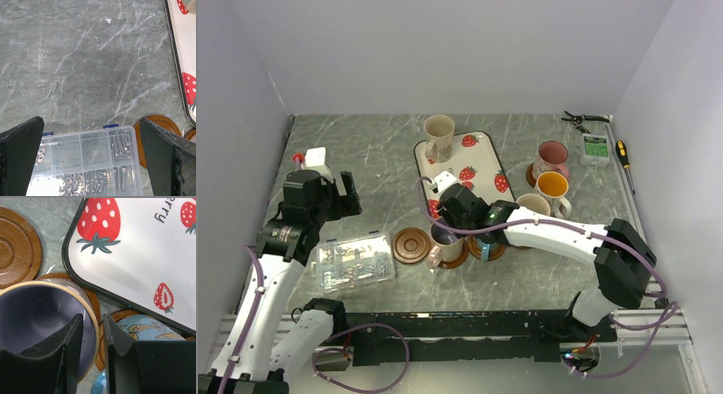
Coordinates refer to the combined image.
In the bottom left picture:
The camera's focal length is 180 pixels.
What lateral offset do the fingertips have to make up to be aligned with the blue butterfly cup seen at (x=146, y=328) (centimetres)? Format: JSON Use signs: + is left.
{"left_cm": -5.4}
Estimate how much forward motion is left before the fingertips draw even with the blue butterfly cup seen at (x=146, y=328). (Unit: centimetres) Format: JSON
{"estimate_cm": 0.9}
